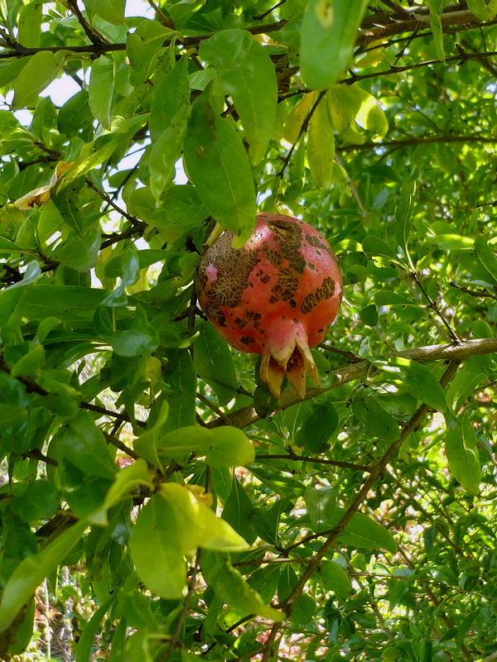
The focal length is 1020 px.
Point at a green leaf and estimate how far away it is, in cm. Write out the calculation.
Pixel: (219, 170)
Edges: (196, 100), (244, 241)
Size in the image = √((244 − 196)² + (241 − 100)²) = 149 px
Real size ≈ 7.1 cm
Distance from the camera = focal length × real size / size in the image = 1020 × 7.1 / 149 = 48.6 cm
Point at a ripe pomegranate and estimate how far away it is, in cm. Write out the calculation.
Pixel: (272, 295)
Edges: (258, 213), (301, 395)
Size in the image = √((301 − 258)² + (395 − 213)²) = 187 px
Real size ≈ 10.3 cm
Distance from the camera = focal length × real size / size in the image = 1020 × 10.3 / 187 = 56.2 cm
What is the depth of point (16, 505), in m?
0.48
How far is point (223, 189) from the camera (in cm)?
48.2
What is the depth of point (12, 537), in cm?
46.8
